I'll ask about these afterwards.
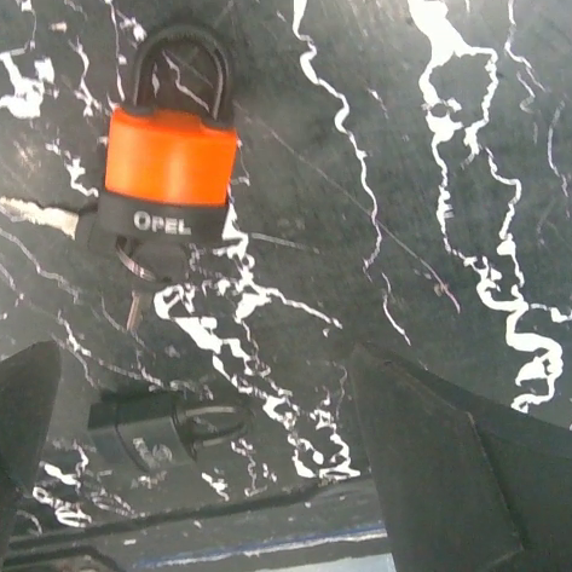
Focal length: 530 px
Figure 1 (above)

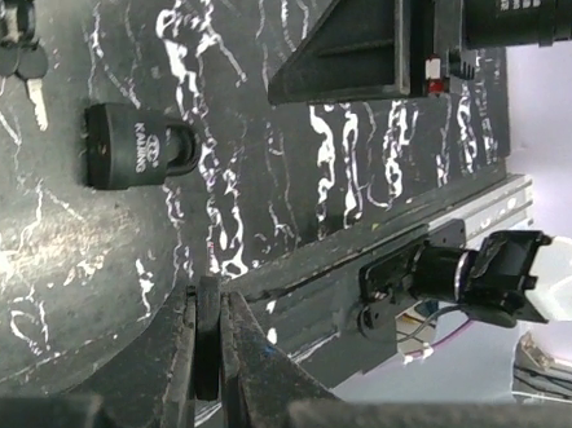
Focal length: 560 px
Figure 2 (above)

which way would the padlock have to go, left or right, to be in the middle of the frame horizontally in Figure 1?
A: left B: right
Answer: B
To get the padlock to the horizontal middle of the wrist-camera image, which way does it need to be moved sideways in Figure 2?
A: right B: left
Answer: A
